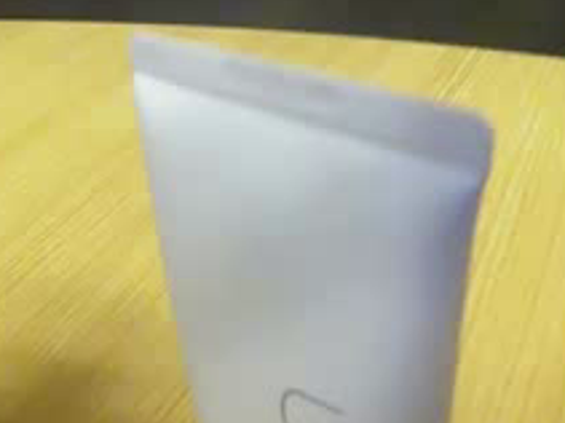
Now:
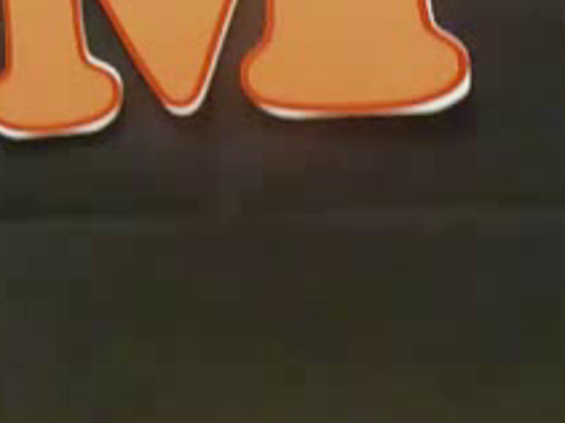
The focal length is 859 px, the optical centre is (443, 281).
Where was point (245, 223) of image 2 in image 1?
out of view
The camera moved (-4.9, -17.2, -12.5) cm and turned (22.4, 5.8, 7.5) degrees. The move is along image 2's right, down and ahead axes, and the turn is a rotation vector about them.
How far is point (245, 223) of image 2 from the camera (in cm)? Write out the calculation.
Same point in image 1: out of view, so can't triangulate
Depth by eye ≈ 59.9 cm
